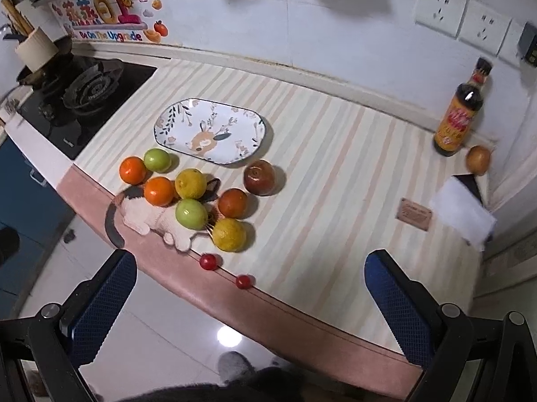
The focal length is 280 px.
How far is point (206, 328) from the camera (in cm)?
109.2
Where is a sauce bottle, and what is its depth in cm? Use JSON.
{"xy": [460, 113], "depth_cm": 40.7}
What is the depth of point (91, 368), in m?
0.99
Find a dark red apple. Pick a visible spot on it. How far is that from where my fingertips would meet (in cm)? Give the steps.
Where the fingertips would meet: at (252, 249), depth ≈ 12.9 cm
Dark red apple: at (259, 177), depth ≈ 49.5 cm
Forward = object depth - fingertip depth = 49.5 - 12.9 = 36.6 cm
Right of the fingertips ≈ 1.5 cm
Down from the fingertips ≈ -2.9 cm
Straight-line distance = √(forward² + right² + down²) = √(36.6² + 1.5² + (-2.9)²) = 36.7 cm
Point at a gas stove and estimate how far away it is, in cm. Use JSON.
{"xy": [88, 93], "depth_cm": 80.5}
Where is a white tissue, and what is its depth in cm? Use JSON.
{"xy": [462, 215], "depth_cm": 42.5}
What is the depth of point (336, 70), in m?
0.60
